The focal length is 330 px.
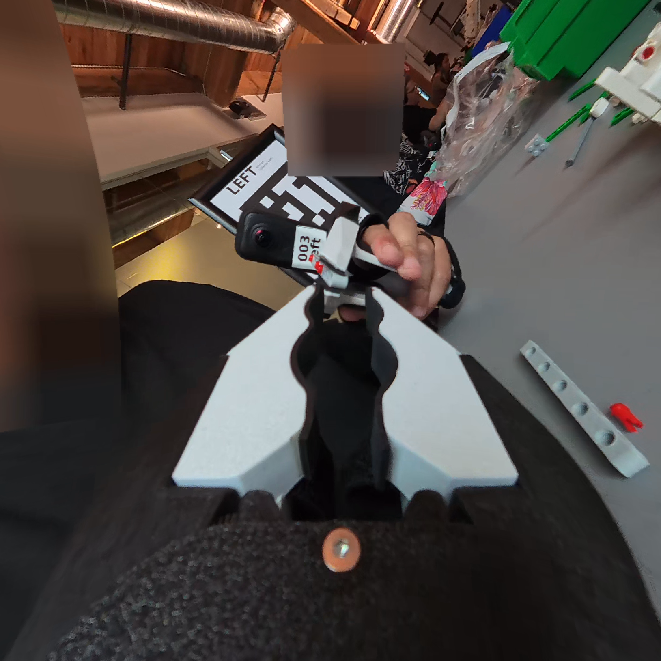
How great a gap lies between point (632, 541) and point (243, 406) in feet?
0.402

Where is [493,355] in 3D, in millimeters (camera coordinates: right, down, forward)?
(108, 16, 211)

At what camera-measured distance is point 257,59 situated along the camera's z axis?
4.633m

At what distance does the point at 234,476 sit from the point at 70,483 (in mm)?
260

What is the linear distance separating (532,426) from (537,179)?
33.2cm

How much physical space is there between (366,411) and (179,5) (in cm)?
321.3

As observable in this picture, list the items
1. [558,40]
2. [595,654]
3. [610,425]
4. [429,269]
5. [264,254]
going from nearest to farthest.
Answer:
1. [595,654]
2. [610,425]
3. [429,269]
4. [264,254]
5. [558,40]

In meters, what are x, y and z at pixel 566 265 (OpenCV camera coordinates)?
(0.147, -0.040, 0.195)

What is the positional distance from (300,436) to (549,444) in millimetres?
53

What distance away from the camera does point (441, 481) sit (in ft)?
0.206

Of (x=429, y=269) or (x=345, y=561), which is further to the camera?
(x=429, y=269)

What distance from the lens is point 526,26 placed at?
13.60 inches

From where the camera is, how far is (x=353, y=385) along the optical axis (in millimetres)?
347

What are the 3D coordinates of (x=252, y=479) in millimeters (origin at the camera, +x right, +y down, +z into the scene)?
(-15, 29, 65)

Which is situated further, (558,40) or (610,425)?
(558,40)

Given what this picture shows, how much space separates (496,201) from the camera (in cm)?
37.5

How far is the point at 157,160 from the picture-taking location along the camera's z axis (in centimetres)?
272.7

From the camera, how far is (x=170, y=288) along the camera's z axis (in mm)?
406

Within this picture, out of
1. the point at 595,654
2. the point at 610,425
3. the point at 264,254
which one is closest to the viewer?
the point at 595,654

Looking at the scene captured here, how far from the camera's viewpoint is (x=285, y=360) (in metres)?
0.093

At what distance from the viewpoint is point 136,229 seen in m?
3.164

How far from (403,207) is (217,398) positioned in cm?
101.8

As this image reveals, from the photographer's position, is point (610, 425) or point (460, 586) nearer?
point (460, 586)
